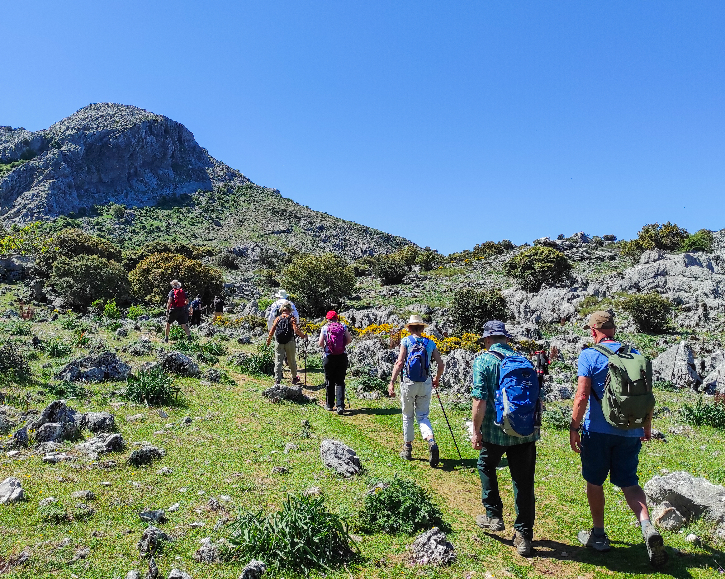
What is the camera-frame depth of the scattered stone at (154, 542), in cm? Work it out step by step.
Opposite edges: (140, 556), (171, 536)
Real size across the line of sight ~ 31.6 cm
Size in the image = sqrt((171 - 140)**2 + (556 - 536)**2) = 37 px
Focal length ~ 430 px
Distance = focal length * real size / size in the image = 430 * 31.6 / 37 = 367.2 cm
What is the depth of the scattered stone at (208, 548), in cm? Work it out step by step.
Opposite edges: (193, 557), (220, 557)
Real size across the line of sight ~ 23.1 cm
Size in the image = 220 - 193 = 27 px
Distance = focal length * real size / size in the image = 430 * 23.1 / 27 = 367.9 cm
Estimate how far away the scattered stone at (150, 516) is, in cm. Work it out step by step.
Opposite edges: (138, 516), (165, 516)
Real size across the line of sight ~ 26.5 cm
Size in the image = 165 - 138 = 27 px
Distance = focal length * real size / size in the image = 430 * 26.5 / 27 = 422.0 cm
